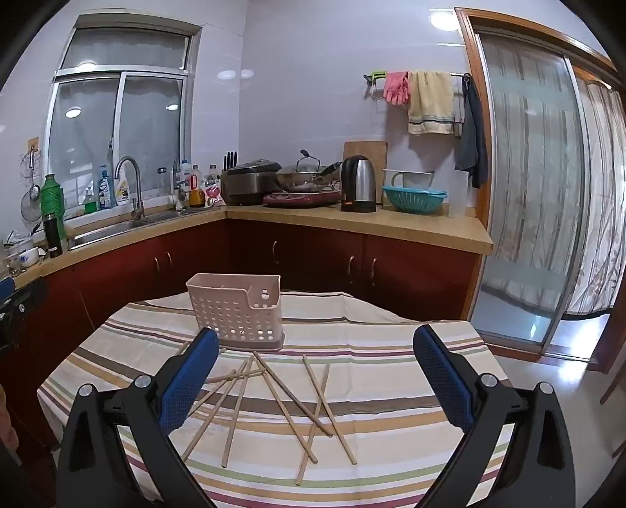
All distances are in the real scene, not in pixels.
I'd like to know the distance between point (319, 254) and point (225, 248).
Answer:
about 0.548m
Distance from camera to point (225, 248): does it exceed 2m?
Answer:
nope
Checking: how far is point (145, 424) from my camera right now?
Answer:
about 0.044m
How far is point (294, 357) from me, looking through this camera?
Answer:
about 0.438m
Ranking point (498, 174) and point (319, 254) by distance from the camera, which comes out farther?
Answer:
point (498, 174)
